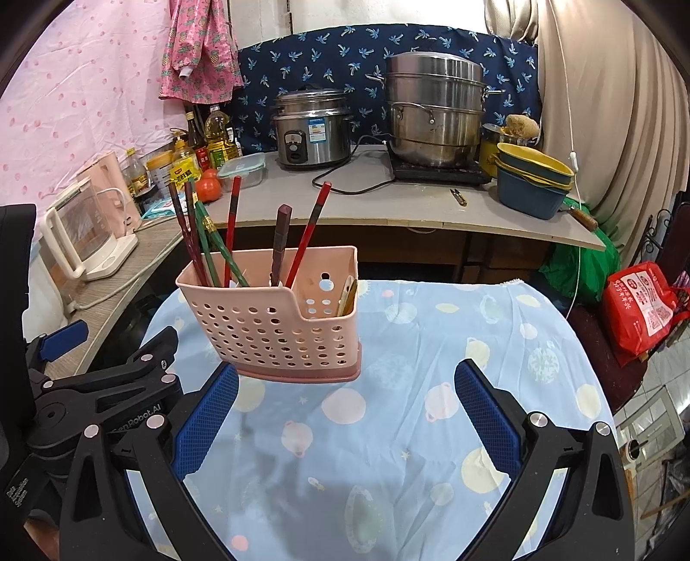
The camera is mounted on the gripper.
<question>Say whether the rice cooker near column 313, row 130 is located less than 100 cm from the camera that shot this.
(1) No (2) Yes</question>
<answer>2</answer>
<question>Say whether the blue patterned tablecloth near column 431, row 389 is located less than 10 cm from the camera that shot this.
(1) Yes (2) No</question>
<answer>2</answer>
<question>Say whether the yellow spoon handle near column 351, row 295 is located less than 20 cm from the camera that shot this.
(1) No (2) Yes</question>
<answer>1</answer>
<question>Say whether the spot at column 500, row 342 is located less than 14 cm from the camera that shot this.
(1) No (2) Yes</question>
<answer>1</answer>
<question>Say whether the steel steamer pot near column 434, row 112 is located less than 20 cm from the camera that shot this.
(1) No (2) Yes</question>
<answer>1</answer>
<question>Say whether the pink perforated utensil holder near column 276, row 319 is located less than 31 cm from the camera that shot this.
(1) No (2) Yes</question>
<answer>2</answer>
